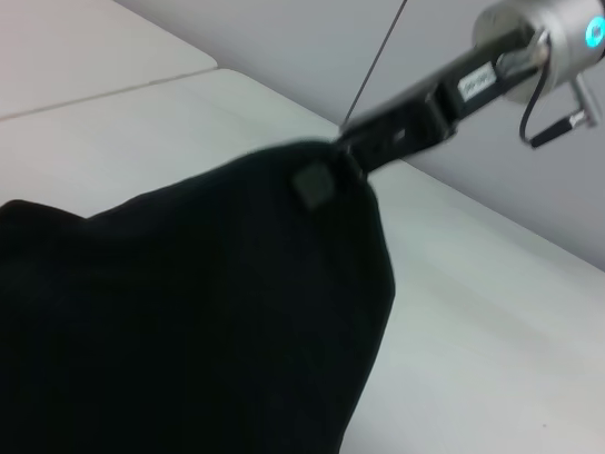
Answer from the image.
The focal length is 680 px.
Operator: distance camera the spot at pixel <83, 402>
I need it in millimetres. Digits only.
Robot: 287
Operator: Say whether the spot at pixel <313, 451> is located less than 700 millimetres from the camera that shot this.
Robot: yes
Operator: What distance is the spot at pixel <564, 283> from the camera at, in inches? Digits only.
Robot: 27.4
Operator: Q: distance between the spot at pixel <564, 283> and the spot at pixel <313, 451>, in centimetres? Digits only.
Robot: 45.3
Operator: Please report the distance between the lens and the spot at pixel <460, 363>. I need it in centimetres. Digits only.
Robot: 47.5
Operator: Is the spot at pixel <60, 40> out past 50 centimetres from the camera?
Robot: yes
